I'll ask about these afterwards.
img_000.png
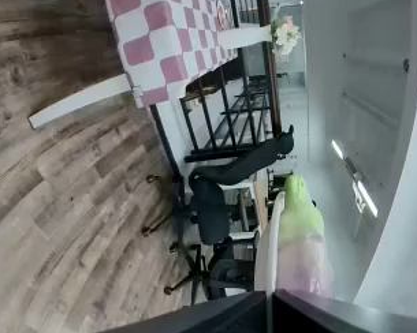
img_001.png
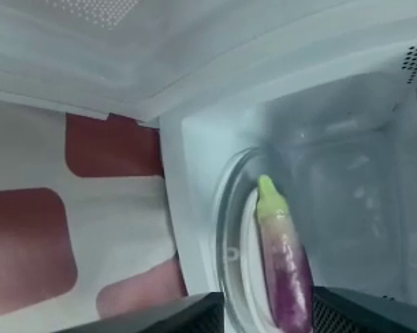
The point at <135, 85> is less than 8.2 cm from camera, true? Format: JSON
{"result": false}
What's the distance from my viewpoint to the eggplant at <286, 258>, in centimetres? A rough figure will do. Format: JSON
{"result_cm": 17}
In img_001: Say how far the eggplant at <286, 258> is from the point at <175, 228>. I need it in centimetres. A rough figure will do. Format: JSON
{"result_cm": 10}
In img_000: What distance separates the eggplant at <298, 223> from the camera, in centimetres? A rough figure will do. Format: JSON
{"result_cm": 11}
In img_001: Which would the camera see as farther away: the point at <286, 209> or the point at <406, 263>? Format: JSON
{"result": "point at <406, 263>"}
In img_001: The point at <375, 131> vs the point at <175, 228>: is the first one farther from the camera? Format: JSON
{"result": true}
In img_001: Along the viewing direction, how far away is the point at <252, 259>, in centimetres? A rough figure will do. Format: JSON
{"result_cm": 18}
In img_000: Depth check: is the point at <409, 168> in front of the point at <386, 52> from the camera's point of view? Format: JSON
{"result": true}
